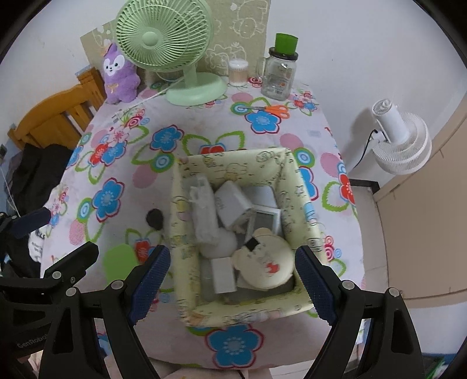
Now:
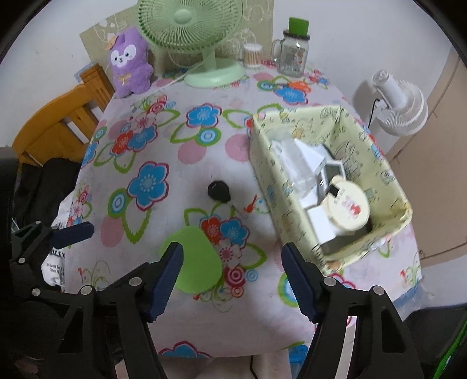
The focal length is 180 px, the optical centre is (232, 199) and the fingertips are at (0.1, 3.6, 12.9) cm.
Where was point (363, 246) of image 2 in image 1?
[237, 315]
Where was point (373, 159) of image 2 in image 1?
[303, 219]
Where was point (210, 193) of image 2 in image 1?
[148, 219]
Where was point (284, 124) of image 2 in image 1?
[211, 168]
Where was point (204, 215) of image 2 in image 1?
[139, 237]
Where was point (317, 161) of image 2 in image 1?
[239, 211]
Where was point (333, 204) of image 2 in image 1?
[245, 258]
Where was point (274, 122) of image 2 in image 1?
[199, 167]
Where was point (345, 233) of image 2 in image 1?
[255, 288]
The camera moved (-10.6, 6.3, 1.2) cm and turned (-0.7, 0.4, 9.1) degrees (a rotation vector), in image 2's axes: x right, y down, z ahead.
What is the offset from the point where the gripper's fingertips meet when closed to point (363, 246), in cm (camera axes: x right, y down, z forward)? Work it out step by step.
In image 1: (237, 315)
Lens distortion: too large to triangulate
Depth by eye ~ 13.8 cm
Right of the camera ~ 12.9 cm
Down from the camera ~ 4.6 cm
Offset = (right, down, depth) - fingertips = (12.9, 4.6, 13.8) - (0.1, 3.6, 12.9) = (12.8, 1.0, 0.9) cm
Between the fingers? no
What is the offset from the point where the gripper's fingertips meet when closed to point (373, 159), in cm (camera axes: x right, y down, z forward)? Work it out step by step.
In image 1: (303, 219)
Lens distortion: too large to triangulate
Depth by eye ~ 18.2 cm
Right of the camera ~ 18.9 cm
Down from the camera ~ -5.5 cm
Offset = (right, down, depth) - fingertips = (18.9, -5.5, 18.2) - (0.1, 3.6, 12.9) = (18.8, -9.1, 5.3) cm
Between the fingers? no
